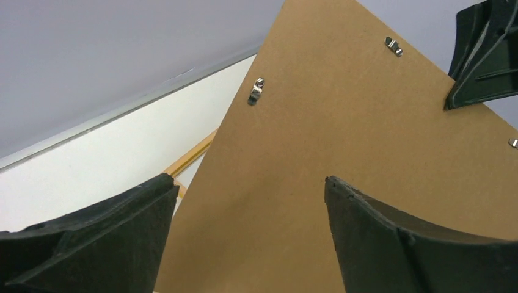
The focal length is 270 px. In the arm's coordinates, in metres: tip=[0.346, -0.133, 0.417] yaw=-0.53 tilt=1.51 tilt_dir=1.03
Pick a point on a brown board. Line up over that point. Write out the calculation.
Brown board: at (347, 119)
Where the gripper would land: (225, 233)
Offset right in the image: about 0.094 m
Offset up in the image: about 0.090 m
Image right, in the arm's axes = (cos(yaw), sin(yaw)) = (cos(-0.53), sin(-0.53)) = (0.863, -0.506)
Image up, in the arm's axes = (-sin(yaw), cos(yaw)) = (0.506, 0.863)
Move = offset right * image right + offset up * image up = 0.094 * (0.863, -0.506) + 0.090 * (0.506, 0.863) = (0.127, 0.030) m
New position = tip + move = (0.346, -0.133) + (0.127, 0.030) = (0.473, -0.103) m
Distance to move = sqrt(0.127^2 + 0.030^2) = 0.130 m
Lined up before moving (within 0.02 m)? 0.130 >= 0.02, so no
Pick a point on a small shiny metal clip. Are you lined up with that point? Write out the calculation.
Small shiny metal clip: at (391, 43)
Where the gripper would land: (225, 233)
Offset right in the image: about 0.121 m
Offset up in the image: about 0.144 m
Image right, in the arm's axes = (cos(yaw), sin(yaw)) = (cos(-0.53), sin(-0.53)) = (0.863, -0.506)
Image up, in the arm's axes = (-sin(yaw), cos(yaw)) = (0.506, 0.863)
Move = offset right * image right + offset up * image up = 0.121 * (0.863, -0.506) + 0.144 * (0.506, 0.863) = (0.177, 0.063) m
New position = tip + move = (0.346, -0.133) + (0.177, 0.063) = (0.523, -0.070) m
Distance to move = sqrt(0.177^2 + 0.063^2) = 0.188 m
Lined up (within 0.02 m)? 0.188 >= 0.02, so no
